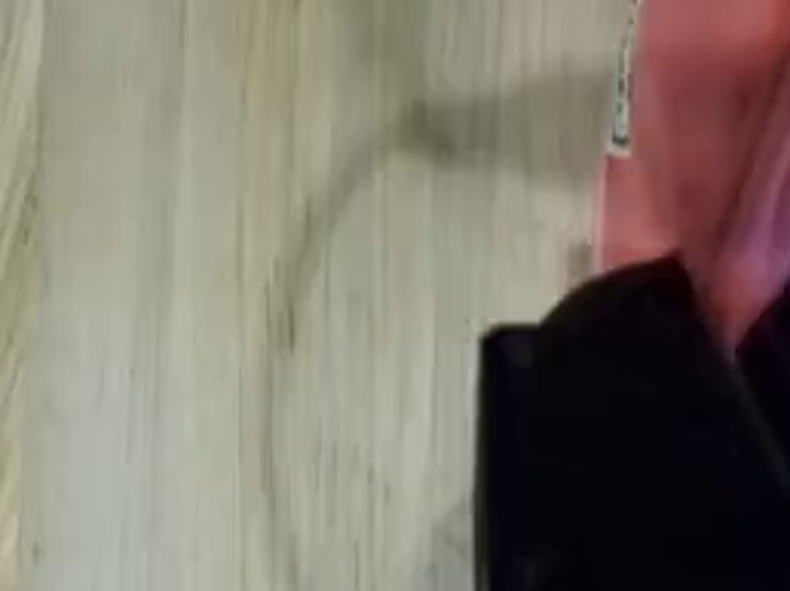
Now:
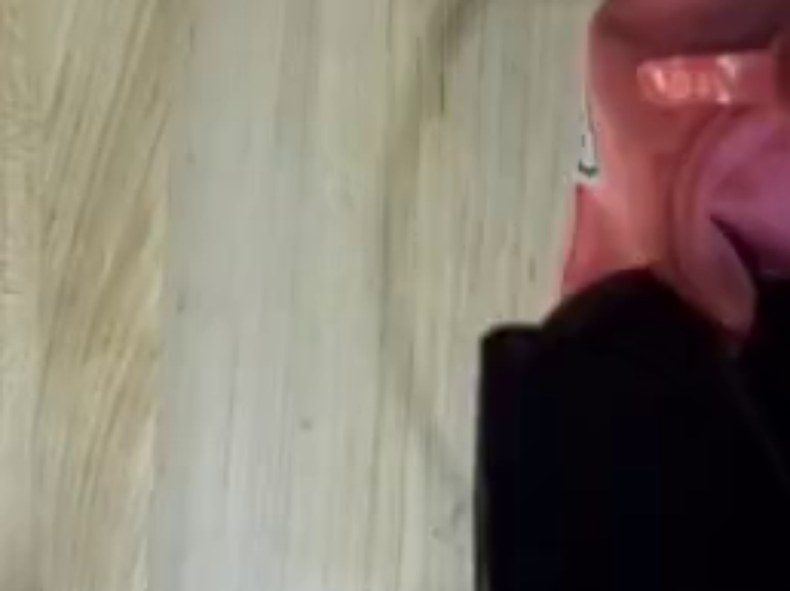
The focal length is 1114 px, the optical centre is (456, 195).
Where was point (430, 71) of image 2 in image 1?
[279, 305]
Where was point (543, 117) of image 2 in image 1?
[389, 344]
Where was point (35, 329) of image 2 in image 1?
out of view
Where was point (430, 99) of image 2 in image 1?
[280, 331]
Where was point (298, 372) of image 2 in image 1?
out of view
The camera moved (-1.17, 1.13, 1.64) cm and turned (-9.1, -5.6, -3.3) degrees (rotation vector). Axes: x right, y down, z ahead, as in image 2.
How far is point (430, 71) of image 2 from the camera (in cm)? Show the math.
In image 1: (279, 305)
Lens distortion: small
Without the rotation = (279, 305) rotated by (9.1, 5.6, 3.3) degrees = (389, 120)
Parallax in y = 120 - 71 = 49 px
Pixels from centre = 120 - 195 = -75 px
Depth = (focal length * move down - pixels from centre * move ahead) / parallax = (1114 * 1.13 - (-75) * 1.64) / 49 = (1258.82 - (-123)) / 49 = 1381.82 / 49 = 28.2 cm
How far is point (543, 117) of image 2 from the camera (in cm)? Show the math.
In image 1: (389, 344)
Lens distortion: small
Without the rotation = (389, 344) rotated by (9.1, 5.6, 3.3) degrees = (495, 165)
Parallax in x = 495 - 543 = -48 px
Pixels from centre = 495 - 456 = 39 px
Depth = (focal length * move right - pixels from centre * move ahead) / parallax = (1114 * (-1.17) - 39 * 1.64) / (-48) = (-1303.38 - 63.96) / (-48) = -1367.34 / (-48) = 28.5 cm
